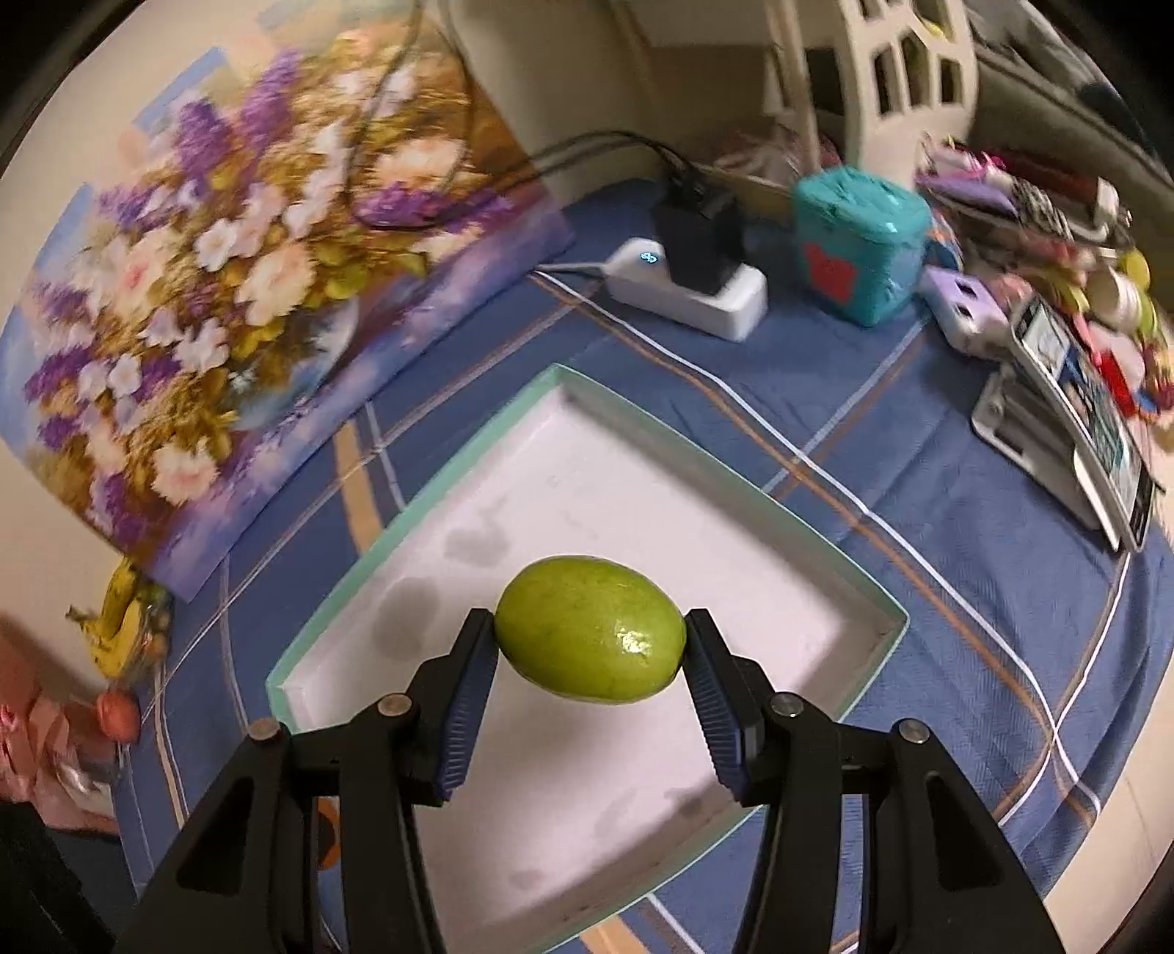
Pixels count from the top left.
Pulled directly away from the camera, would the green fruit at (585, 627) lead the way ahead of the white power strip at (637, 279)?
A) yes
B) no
B

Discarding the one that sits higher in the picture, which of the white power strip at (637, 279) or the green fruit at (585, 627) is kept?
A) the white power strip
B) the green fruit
B

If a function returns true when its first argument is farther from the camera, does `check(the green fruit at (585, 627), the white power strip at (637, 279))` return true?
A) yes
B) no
B

